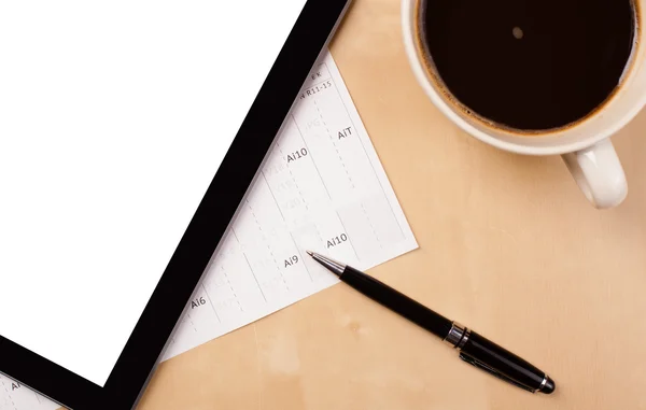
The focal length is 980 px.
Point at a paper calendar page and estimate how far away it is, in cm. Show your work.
Location: (299, 216)
Edges: (166, 358), (362, 124)
Size in pixels = √((362 - 166)² + (358 - 124)²) = 305 px
True size ≈ 15.1 cm
Depth = focal length × true size / size in pixels = 980 × 15.1 / 305 = 48.5 cm
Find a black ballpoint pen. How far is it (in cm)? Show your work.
Location: (445, 330)
Edges: (307, 251), (552, 391)
Size in pixels = √((552 - 307)² + (391 - 251)²) = 282 px
True size ≈ 13.8 cm
Depth = focal length × true size / size in pixels = 980 × 13.8 / 282 = 48.0 cm
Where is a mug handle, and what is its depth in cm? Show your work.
Location: (599, 173)
Edges: (584, 150), (617, 205)
Size in pixels = √((617 - 584)² + (205 - 150)²) = 64 px
True size ≈ 2.7 cm
Depth = focal length × true size / size in pixels = 980 × 2.7 / 64 = 41.3 cm
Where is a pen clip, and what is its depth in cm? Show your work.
Location: (493, 371)
Edges: (460, 354), (535, 392)
Size in pixels = √((535 - 460)² + (392 - 354)²) = 84 px
True size ≈ 4.2 cm
Depth = focal length × true size / size in pixels = 980 × 4.2 / 84 = 49.0 cm
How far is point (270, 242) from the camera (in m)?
0.482
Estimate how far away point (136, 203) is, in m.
0.470
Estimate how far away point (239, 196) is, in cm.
47.2
